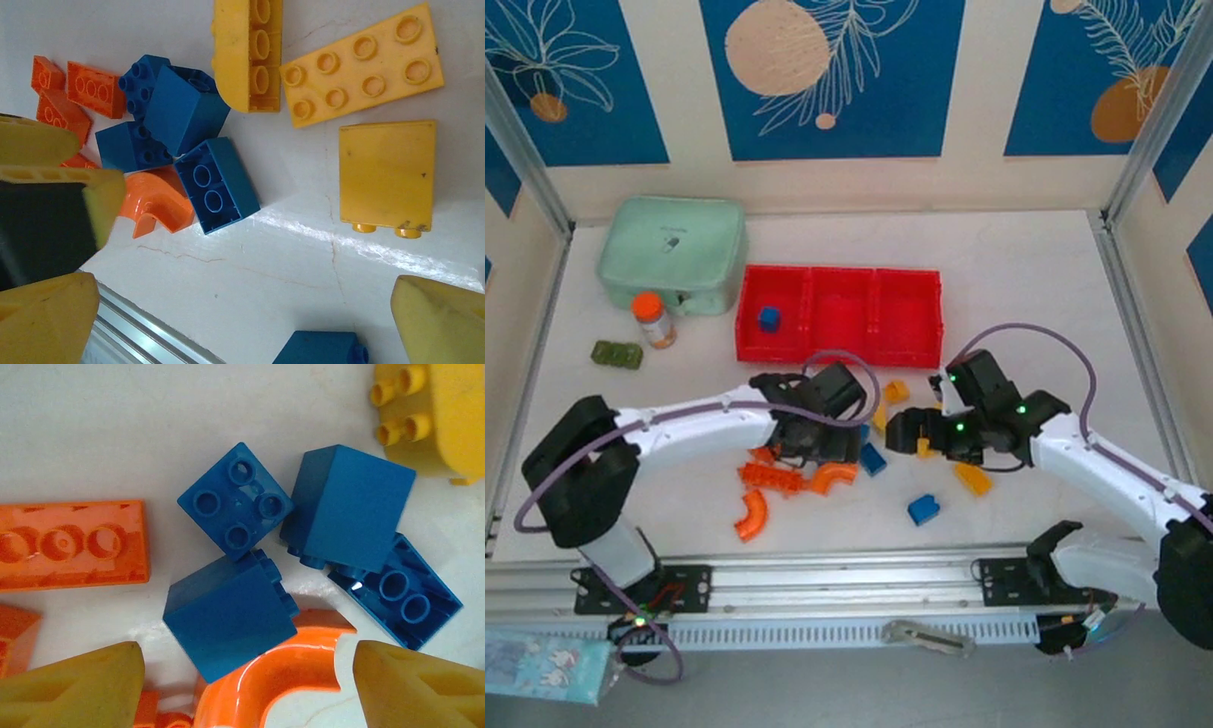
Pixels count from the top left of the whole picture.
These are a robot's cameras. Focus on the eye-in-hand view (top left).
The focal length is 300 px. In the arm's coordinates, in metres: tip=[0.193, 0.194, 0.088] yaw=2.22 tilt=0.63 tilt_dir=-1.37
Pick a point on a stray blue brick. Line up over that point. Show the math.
Stray blue brick: at (318, 351)
Spot straight below the gripper: (325, 220)
Gap right in the picture ~ 0.007 m, after correcting for the viewing angle (in raw pixels, the point is left of the landing spot)
Gap up in the picture ~ -0.065 m
Picture right, in the arm's axes = (cos(yaw), sin(yaw)) = (cos(2.22), sin(2.22)) = (-0.605, 0.797)
Picture up, in the arm's axes = (-sin(yaw), cos(yaw)) = (-0.797, -0.605)
Move = gap right * picture right + gap up * picture up = 0.007 * (-0.605, 0.797) + (-0.065) * (-0.797, -0.605) = (0.048, 0.045) m
New position = tip + move = (0.193, 0.194) + (0.048, 0.045) = (0.241, 0.239) m
Length of the move = sqrt(0.048**2 + 0.045**2) = 0.066 m
Lined up already (within 0.02 m)? 0.066 >= 0.02, so no
